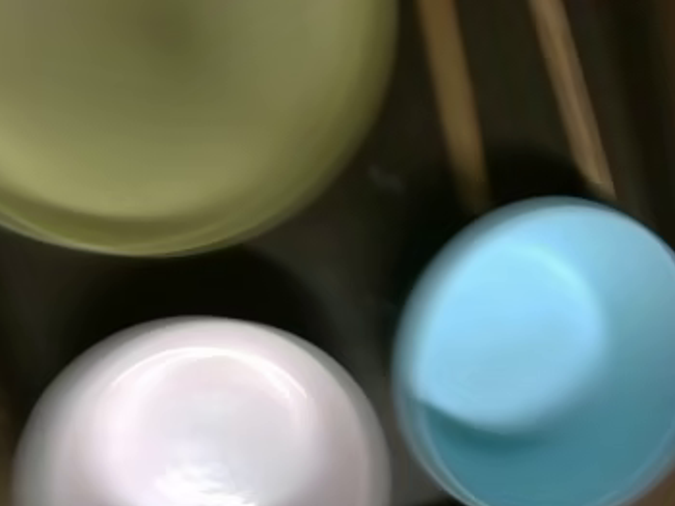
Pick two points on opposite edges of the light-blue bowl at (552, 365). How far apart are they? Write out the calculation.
Physical span ~ 12.2 cm
Edges: (437, 480), (669, 248)
Span in the image = sqrt((669 - 437)**2 + (480 - 248)**2) = 328 px
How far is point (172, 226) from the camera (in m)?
0.247
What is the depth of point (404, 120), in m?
0.259
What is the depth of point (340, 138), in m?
0.256
